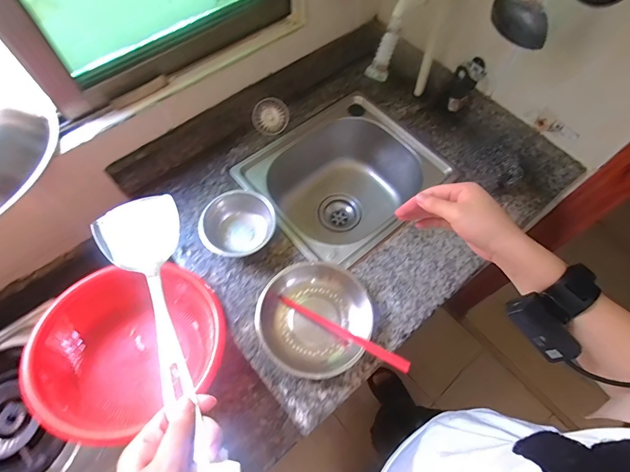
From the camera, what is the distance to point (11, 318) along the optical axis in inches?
31.81

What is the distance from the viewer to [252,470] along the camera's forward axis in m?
0.634

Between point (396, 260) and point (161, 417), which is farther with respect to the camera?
point (396, 260)

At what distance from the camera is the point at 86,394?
1.953 ft

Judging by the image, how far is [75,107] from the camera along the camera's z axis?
60.4cm

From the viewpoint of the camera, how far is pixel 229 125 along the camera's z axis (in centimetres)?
77.1

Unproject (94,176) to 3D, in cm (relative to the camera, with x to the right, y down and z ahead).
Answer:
(-40.9, -11.1, 66.1)

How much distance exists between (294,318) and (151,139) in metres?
0.428

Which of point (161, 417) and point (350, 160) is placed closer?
point (161, 417)

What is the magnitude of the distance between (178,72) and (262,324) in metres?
0.499

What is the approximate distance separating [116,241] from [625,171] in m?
0.839

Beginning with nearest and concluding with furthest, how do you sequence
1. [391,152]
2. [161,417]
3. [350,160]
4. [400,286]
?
[161,417] → [400,286] → [391,152] → [350,160]

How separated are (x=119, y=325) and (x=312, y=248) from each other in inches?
15.05

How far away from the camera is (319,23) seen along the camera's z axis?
744 millimetres

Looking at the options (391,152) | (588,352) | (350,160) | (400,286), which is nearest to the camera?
(588,352)

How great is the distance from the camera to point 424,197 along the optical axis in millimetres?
422

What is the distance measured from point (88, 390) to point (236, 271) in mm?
311

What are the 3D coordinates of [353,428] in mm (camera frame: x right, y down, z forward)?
(138, 690, 1272)

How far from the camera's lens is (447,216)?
399 mm

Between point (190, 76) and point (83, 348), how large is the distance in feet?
1.780

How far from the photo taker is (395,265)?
666mm

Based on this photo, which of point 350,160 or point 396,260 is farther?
point 350,160

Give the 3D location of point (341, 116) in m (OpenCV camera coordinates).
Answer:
(0.062, -0.285, 0.846)
